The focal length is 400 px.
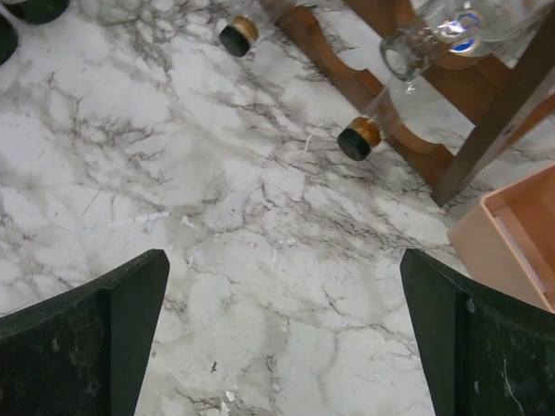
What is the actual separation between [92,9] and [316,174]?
1.100ft

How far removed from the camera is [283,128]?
388 millimetres

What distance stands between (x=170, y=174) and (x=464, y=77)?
0.27m

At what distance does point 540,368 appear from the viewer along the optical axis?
6.3cm

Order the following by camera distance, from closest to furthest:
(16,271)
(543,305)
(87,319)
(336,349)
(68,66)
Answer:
(87,319)
(543,305)
(336,349)
(16,271)
(68,66)

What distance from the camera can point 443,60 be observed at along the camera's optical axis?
22.8 centimetres

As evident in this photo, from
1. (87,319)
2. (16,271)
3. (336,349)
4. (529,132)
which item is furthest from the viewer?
(16,271)

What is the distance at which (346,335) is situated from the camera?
322 mm

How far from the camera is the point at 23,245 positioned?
0.39m

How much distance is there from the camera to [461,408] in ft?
0.31

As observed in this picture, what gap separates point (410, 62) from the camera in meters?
0.22

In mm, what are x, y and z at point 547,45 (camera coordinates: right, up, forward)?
(112, 68, 159)

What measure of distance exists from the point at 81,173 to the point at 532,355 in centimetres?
41.7

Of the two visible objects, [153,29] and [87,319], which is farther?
[153,29]

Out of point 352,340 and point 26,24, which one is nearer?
point 352,340

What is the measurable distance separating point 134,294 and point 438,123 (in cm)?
33.1

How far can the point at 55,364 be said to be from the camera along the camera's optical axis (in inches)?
3.27

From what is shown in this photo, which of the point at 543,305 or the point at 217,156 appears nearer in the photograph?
the point at 543,305

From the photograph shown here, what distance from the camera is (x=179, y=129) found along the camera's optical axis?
404 millimetres

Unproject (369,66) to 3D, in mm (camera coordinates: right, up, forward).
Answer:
(93, 142, 396)

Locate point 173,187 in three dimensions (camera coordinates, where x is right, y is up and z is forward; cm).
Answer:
(-9.8, 2.0, 38.5)

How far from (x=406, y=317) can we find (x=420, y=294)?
0.21 meters

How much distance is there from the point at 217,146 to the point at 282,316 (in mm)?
172
